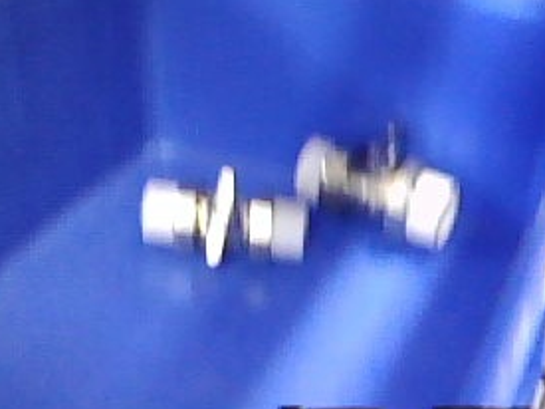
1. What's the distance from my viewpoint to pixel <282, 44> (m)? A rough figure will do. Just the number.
0.62
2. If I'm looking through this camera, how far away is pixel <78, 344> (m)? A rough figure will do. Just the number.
0.51
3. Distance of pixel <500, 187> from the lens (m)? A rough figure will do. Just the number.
0.60
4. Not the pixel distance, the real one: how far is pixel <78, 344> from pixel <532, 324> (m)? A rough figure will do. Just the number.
0.27
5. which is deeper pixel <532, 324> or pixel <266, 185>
pixel <266, 185>
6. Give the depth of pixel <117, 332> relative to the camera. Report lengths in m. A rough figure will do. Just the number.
0.52
